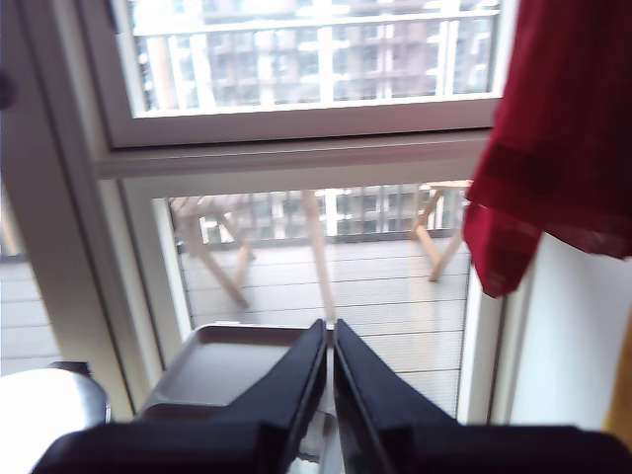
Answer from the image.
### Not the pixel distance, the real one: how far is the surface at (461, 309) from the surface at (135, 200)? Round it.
0.67 meters.

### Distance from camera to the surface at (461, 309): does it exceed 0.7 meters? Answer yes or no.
Yes.

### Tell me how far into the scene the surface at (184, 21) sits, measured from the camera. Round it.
0.66 meters.

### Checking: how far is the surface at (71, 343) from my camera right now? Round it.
0.80 meters.

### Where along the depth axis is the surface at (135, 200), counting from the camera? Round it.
0.73 meters.

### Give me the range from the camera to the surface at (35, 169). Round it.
0.66 meters.

